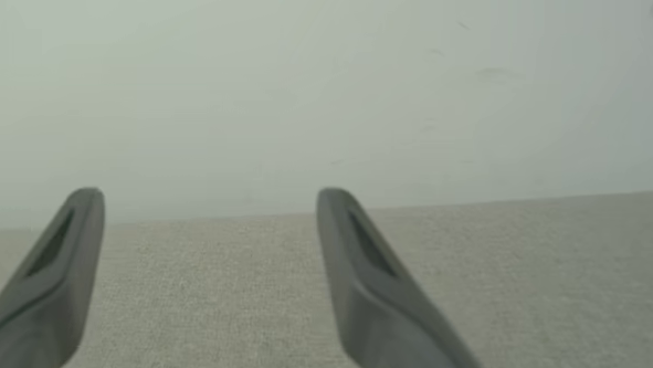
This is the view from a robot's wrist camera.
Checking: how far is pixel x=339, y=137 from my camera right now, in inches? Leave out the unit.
24.6
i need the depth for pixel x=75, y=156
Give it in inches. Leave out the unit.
24.7
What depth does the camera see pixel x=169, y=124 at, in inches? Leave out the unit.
24.1
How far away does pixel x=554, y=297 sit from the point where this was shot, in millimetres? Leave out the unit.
363
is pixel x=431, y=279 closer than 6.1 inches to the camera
no
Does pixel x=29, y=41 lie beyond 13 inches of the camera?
yes
